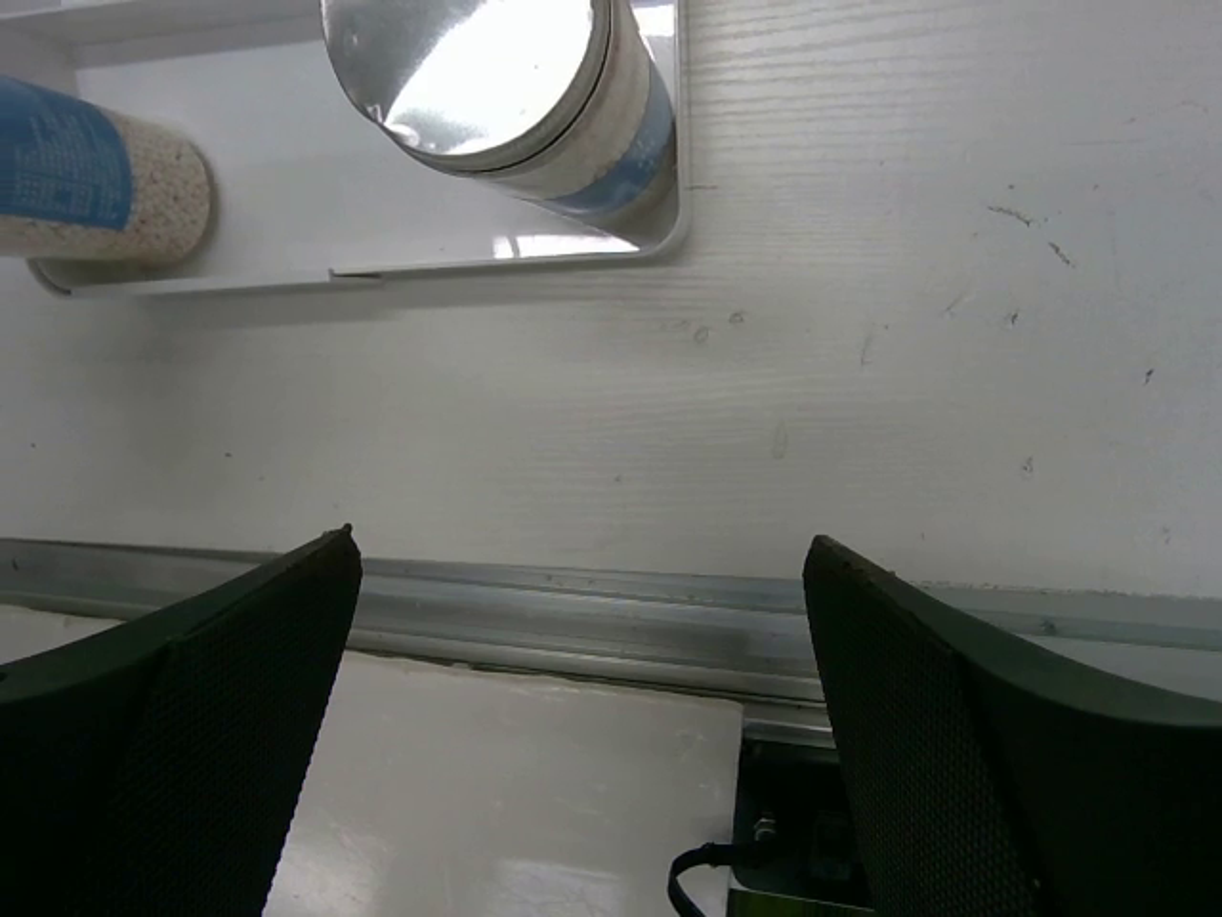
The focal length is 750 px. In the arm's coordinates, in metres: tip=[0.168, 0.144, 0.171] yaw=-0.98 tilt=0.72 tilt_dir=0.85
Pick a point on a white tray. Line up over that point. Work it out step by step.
White tray: at (325, 205)
Spot straight below the gripper: (685, 434)
Offset right in the image ≈ -0.151 m
Offset up in the image ≈ 0.092 m
Image right, in the arm's axes = (cos(yaw), sin(yaw)) = (cos(-0.98), sin(-0.98)) = (0.557, -0.830)
Image up, in the arm's axes = (-sin(yaw), cos(yaw)) = (0.830, 0.557)
Move = offset right · image right + offset up · image up = -0.151 · (0.557, -0.830) + 0.092 · (0.830, 0.557) = (-0.008, 0.177) m
Goal = tip + move = (0.168, 0.144) + (-0.008, 0.177) = (0.160, 0.321) m
Distance to move = √((-0.008)² + 0.177²) = 0.177 m
Lined up before the move (within 0.02 m)? 0.177 ≥ 0.02, so no
